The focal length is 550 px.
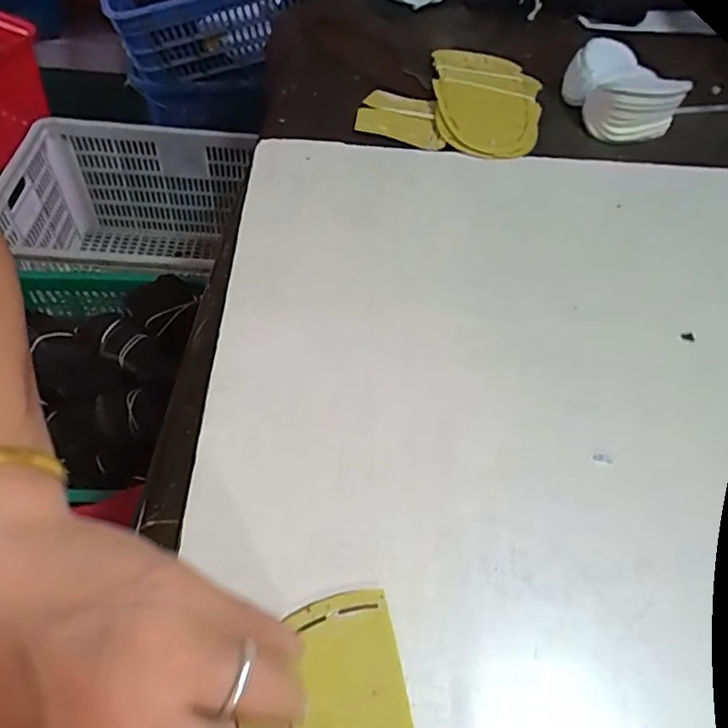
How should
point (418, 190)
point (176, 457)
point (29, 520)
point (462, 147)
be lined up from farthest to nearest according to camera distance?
1. point (462, 147)
2. point (418, 190)
3. point (176, 457)
4. point (29, 520)

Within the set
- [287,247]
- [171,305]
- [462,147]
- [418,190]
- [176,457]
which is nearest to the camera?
[176,457]

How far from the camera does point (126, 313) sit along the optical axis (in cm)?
101.9

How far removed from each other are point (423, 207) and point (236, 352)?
0.637ft

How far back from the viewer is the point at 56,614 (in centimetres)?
16.6

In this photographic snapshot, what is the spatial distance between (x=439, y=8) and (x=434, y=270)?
499mm

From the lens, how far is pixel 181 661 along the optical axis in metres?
0.173

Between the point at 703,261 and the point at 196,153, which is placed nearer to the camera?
the point at 703,261

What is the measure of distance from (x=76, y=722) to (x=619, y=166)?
0.545m

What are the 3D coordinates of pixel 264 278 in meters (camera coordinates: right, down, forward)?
(-0.068, -0.058, 0.373)

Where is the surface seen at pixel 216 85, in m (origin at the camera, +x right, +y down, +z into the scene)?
(-0.390, -0.736, 1.445)

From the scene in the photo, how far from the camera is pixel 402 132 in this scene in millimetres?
491

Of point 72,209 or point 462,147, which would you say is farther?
point 72,209

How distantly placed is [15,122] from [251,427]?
1801 mm

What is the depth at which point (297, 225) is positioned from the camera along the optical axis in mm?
409

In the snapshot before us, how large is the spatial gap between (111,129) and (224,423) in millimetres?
1215

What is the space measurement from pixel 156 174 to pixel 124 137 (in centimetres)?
10.6

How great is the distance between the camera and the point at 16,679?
158 mm

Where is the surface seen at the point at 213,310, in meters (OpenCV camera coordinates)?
(-0.098, -0.034, 0.353)

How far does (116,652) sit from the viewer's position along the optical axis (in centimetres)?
16.6

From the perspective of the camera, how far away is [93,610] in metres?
0.168

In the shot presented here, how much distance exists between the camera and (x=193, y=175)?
133.7 centimetres
